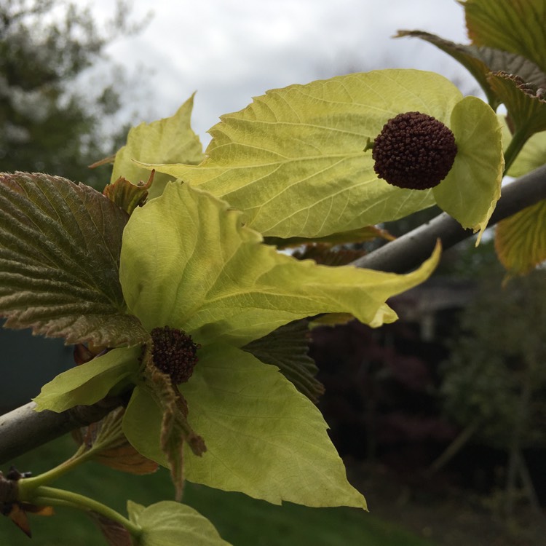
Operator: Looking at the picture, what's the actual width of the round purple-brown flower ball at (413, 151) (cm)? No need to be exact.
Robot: about 2 cm
